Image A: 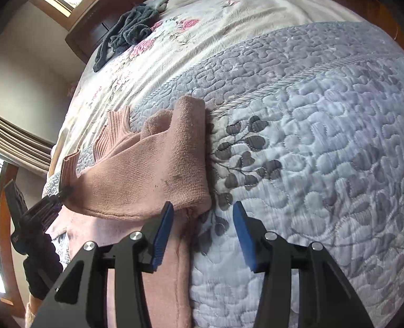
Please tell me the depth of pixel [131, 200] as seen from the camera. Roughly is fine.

The depth is 21 cm.

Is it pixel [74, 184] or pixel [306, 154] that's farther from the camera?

Looks like pixel [74, 184].

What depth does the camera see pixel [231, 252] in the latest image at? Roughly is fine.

Somewhere near 14 cm.

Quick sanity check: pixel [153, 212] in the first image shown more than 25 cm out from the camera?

no

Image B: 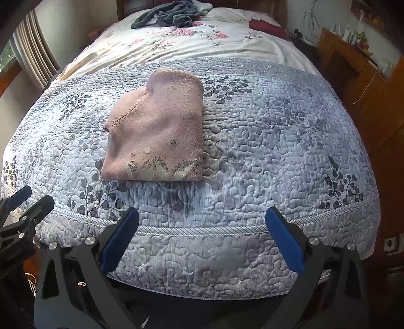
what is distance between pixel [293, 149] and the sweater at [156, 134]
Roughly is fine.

Roughly 32 cm.

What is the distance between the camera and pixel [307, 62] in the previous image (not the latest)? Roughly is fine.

It's roughly 17 cm from the lens.

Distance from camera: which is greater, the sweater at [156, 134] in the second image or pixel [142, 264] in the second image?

the sweater at [156, 134] in the second image

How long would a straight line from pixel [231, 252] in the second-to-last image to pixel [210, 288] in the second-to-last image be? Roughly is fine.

~5 cm

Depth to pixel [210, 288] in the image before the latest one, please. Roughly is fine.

The camera is 13 cm from pixel [210, 288] in the image before the latest one.

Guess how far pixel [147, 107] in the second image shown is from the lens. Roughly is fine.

Somewhere near 33 cm.

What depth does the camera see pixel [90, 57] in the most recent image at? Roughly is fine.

61 cm.

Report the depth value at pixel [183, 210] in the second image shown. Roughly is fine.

Maybe 30 cm.

